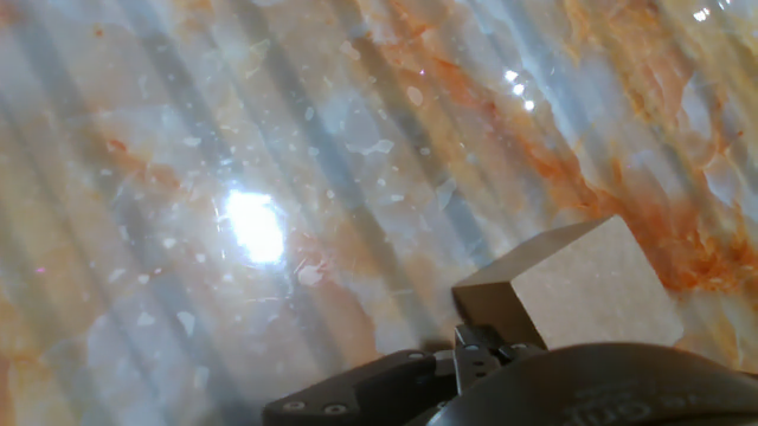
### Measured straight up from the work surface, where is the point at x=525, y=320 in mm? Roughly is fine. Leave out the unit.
56

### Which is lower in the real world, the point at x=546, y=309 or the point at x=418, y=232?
point at x=418, y=232

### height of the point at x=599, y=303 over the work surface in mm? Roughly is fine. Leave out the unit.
62

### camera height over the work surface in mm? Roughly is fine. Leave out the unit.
246

